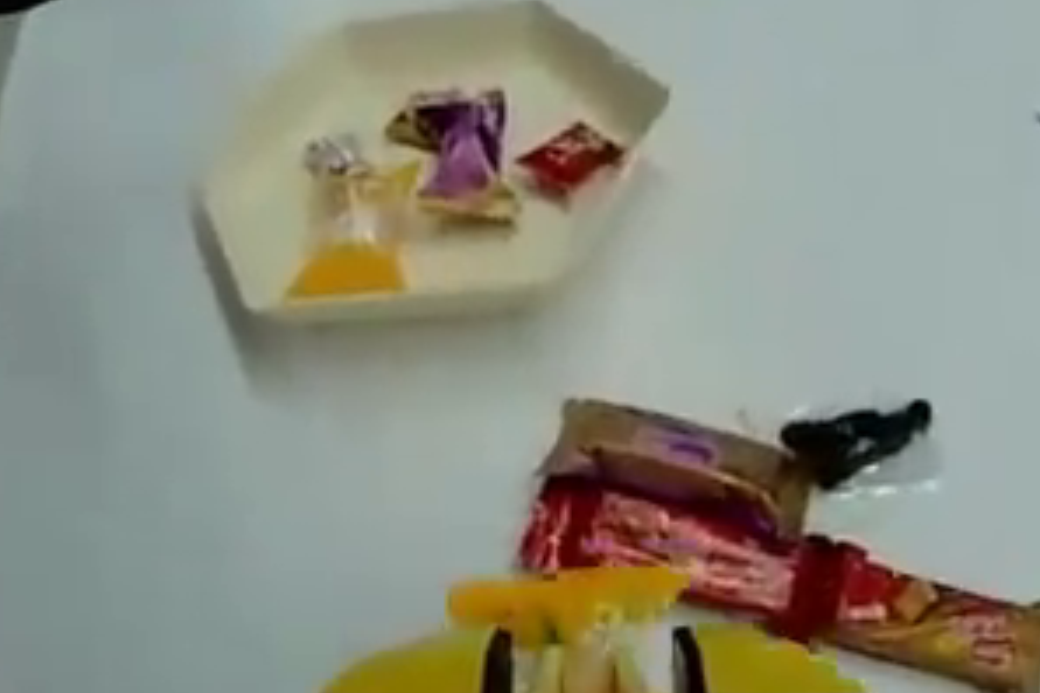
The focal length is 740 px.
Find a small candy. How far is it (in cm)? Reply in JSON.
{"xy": [579, 155], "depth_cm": 31.7}
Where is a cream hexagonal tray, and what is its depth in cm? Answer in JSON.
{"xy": [344, 78], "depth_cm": 37.0}
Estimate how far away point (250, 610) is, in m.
0.212
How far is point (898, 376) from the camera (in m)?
0.262
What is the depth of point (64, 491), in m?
0.236
